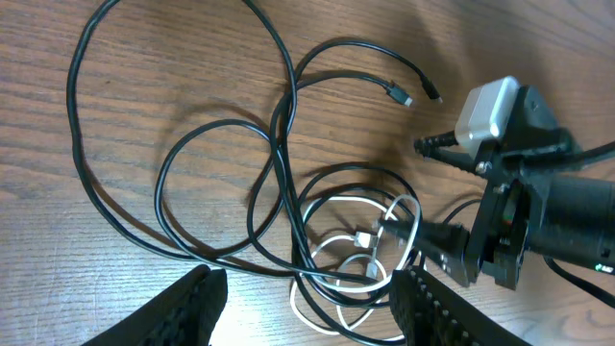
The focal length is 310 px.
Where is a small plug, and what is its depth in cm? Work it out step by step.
Position in the image: (398, 94)
Edge pixels: (387, 87), (411, 103)
Size in the image = sqrt((411 - 387)^2 + (103 - 87)^2) = 29 px
True size: about 2.9 cm
Distance from the camera = focal length * true size / size in the image = 310 * 2.9 / 29 = 31.0 cm
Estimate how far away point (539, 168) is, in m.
0.16
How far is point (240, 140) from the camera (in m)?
0.25
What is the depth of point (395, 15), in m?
0.29
